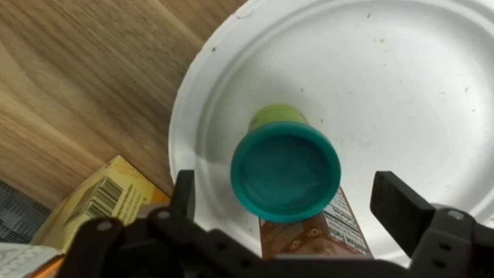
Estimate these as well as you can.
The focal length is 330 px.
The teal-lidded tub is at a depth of 15.1 cm.
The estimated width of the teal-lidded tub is 4.8 cm.
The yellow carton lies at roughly 19.4 cm from the camera.
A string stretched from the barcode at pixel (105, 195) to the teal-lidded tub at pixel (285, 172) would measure 10.2 cm.
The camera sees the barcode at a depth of 18.6 cm.
